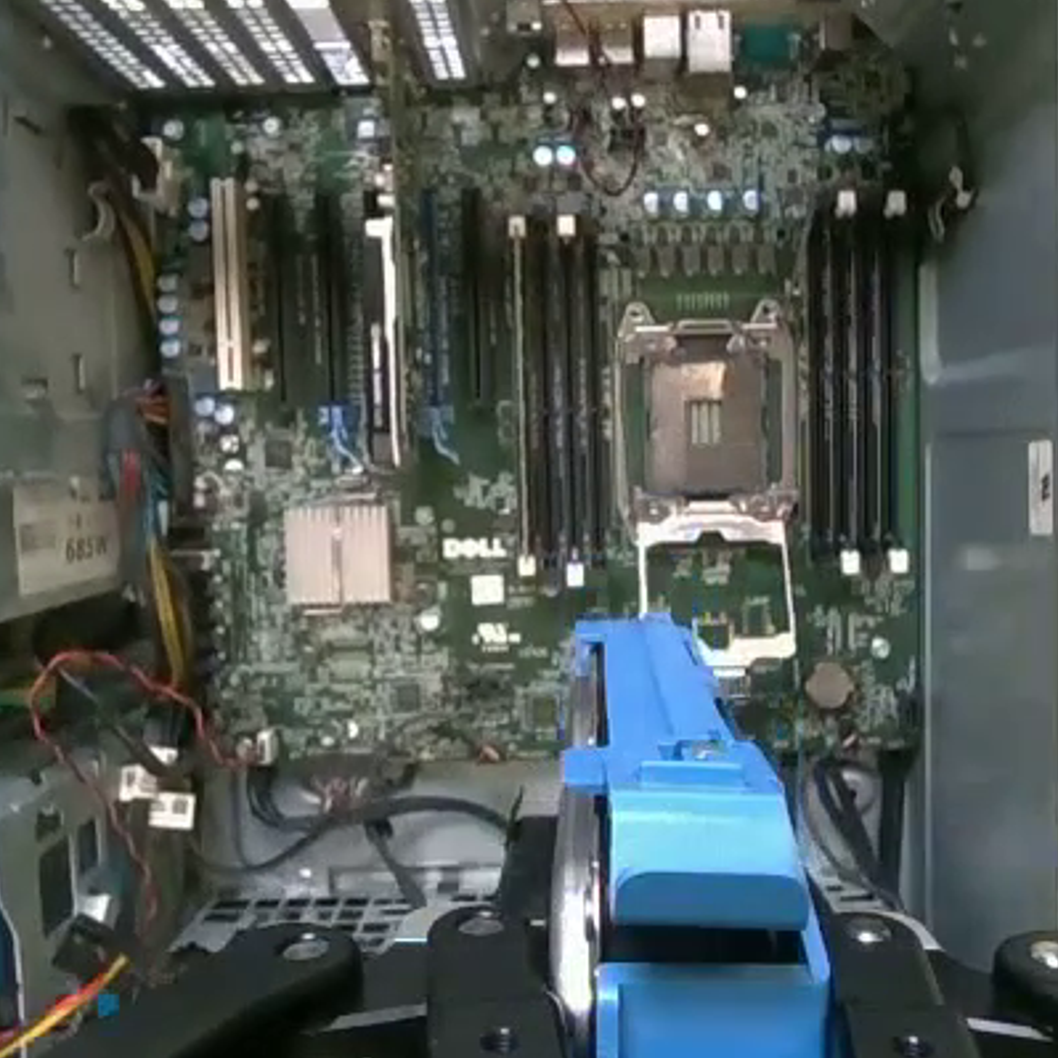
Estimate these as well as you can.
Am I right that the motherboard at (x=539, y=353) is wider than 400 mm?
no
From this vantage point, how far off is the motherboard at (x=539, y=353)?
Approximately 0.444 m.
